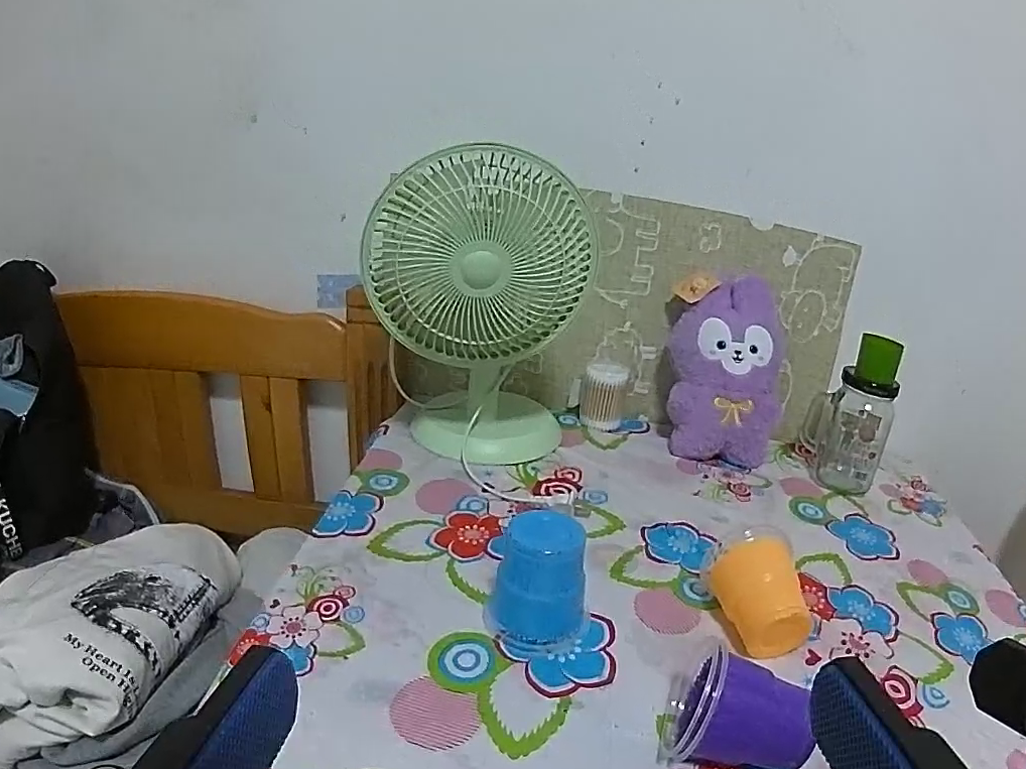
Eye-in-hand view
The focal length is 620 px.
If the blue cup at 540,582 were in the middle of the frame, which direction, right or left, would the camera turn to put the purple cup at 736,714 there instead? right
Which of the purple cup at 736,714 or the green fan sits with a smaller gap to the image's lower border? the purple cup
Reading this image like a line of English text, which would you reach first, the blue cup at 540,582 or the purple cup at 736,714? the blue cup
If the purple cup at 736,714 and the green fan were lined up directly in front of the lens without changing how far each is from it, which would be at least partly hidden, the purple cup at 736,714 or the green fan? the green fan
